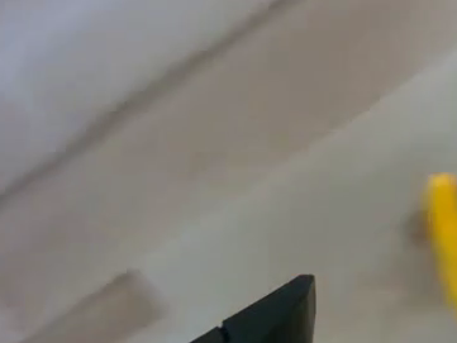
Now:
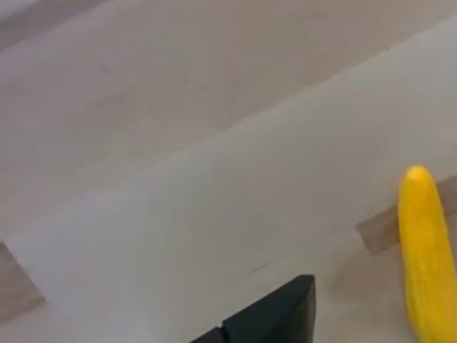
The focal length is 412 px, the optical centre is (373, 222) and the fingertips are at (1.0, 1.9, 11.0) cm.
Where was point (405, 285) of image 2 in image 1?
[442, 270]
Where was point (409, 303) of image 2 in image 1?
[445, 285]
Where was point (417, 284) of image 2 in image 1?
[449, 269]
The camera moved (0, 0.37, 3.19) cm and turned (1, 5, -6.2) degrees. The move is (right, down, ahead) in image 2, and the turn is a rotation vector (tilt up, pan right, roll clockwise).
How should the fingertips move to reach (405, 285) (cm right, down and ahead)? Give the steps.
Same point in image 1: (442, 270)
Lens distortion: small
Corrected for the turn = (442, 270) rotated by (-1, -5, 6.2) degrees = (400, 282)
Disparity in x = 400 − 405 = -5 px, too small to triangulate
Depth by eye ≈ 14.0 cm
Right of the camera = (x − centre x) × depth / focal length = (405 − 373) × 14.0 / 412 = 1.1 cm
Down from the camera = (y − centre y) × depth / focal length = (285 − 222) × 14.0 / 412 = 2.1 cm
From the fingertips = (right, down, depth) − fingertips = (1.1, 2.1, 14.0) − (1.0, 1.9, 11.0) = (0.1, 0.2, 3.0) cm
Is that point where the fingertips would close? no
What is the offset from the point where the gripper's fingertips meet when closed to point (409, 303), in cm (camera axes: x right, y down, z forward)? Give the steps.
Same point in image 1: (445, 285)
Lens distortion: small
Corrected for the turn = (445, 285) rotated by (-1, -5, 6.2) degrees = (401, 297)
Disparity in x = 401 − 409 = -8 px, too small to triangulate
Depth by eye ≈ 13.6 cm
Right of the camera = (x − centre x) × depth / focal length = (409 − 373) × 13.6 / 412 = 1.2 cm
Down from the camera = (y − centre y) × depth / focal length = (303 − 222) × 13.6 / 412 = 2.7 cm
From the fingertips = (right, down, depth) − fingertips = (1.2, 2.7, 13.6) − (1.0, 1.9, 11.0) = (0.2, 0.8, 2.6) cm
Is that point where the fingertips would close? no
